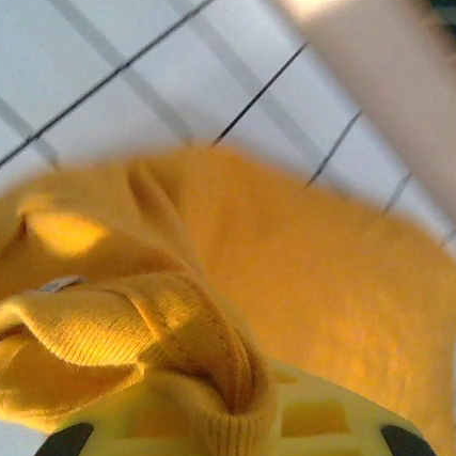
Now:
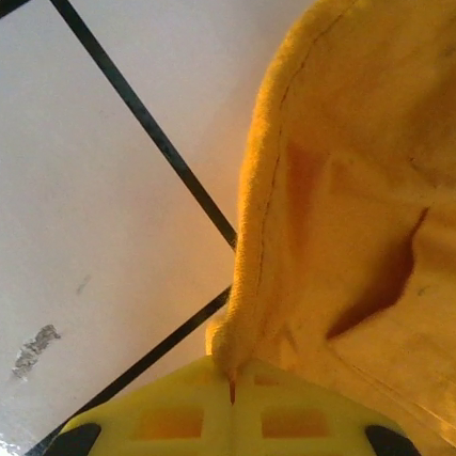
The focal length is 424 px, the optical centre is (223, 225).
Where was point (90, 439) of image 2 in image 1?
on the gripper
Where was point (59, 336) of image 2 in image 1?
out of view
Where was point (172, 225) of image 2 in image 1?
out of view
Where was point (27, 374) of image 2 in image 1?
out of view
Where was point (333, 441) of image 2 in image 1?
on the gripper
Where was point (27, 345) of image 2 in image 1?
out of view
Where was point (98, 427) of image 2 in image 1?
on the gripper
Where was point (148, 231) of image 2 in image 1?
out of view
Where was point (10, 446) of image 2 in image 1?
out of view
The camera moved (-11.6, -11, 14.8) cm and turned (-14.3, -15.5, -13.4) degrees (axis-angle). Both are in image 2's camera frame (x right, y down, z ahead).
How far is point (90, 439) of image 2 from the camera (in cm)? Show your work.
Same point in image 1: it moves with the camera, so can't triangulate
Depth ~ 6.1 cm
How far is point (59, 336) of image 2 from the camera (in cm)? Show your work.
Same point in image 1: out of view, so can't triangulate
Depth ~ 11.8 cm
